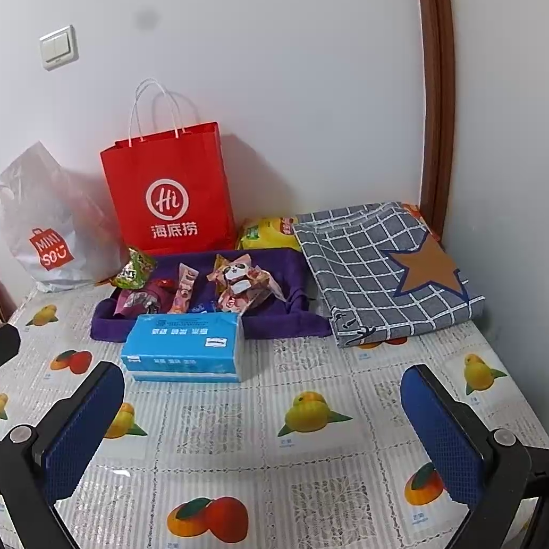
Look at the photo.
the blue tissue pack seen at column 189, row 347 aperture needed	9.1 cm
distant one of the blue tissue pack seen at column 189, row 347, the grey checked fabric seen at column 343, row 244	The grey checked fabric
